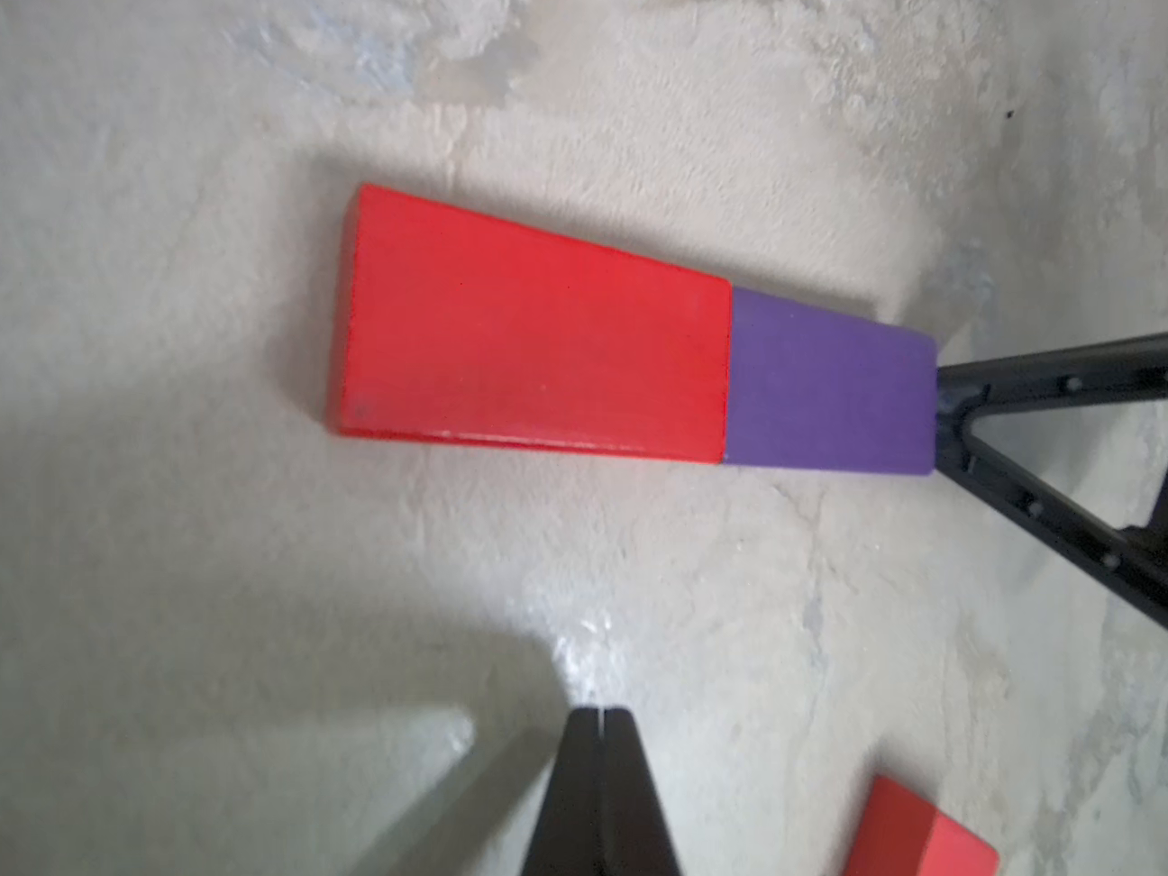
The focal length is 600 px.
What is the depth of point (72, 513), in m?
0.068
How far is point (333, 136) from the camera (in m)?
0.083
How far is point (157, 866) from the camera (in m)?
0.071
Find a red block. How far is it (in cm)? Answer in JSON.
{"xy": [921, 870], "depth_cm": 12.9}
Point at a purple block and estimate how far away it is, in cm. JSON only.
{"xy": [831, 396], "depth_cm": 11.5}
